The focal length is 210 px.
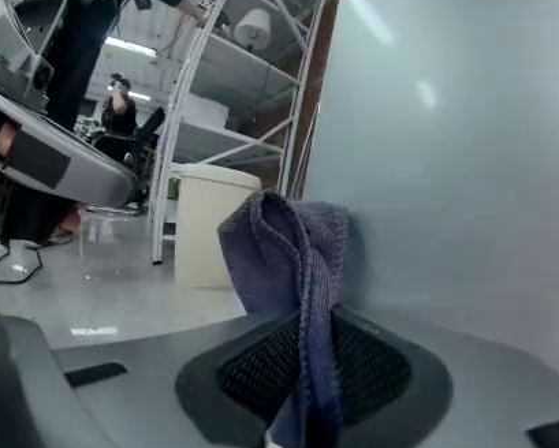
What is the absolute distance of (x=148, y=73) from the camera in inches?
156.77

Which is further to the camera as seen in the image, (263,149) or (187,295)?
(263,149)

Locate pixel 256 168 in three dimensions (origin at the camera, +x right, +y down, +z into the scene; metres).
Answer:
(-0.184, -0.418, 1.554)

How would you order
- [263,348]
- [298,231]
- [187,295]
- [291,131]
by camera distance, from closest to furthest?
1. [263,348]
2. [298,231]
3. [187,295]
4. [291,131]

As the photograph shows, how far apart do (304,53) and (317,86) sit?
0.751 feet

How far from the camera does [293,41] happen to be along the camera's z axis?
43.97 inches

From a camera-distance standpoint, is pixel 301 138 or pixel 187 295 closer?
pixel 187 295

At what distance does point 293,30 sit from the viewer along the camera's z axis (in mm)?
925

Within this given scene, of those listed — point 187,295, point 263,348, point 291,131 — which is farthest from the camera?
point 291,131

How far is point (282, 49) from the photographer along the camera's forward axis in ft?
4.036

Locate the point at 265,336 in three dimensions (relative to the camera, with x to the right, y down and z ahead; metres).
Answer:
(-0.007, 0.046, 0.080)

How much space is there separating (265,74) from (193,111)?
481 mm

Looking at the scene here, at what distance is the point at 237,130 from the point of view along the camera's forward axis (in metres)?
1.926

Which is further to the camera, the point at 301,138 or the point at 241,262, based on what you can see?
the point at 301,138

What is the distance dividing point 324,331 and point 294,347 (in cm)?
1.7

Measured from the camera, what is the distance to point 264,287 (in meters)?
0.123

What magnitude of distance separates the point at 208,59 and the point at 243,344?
1.284 metres

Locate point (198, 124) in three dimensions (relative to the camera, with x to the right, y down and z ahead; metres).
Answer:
(-0.367, -0.426, 0.844)

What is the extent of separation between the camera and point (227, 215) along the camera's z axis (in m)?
0.694

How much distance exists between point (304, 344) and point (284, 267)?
0.042m

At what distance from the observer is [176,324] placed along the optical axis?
1.498ft

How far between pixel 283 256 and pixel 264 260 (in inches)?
0.53

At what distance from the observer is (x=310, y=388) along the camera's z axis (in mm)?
91
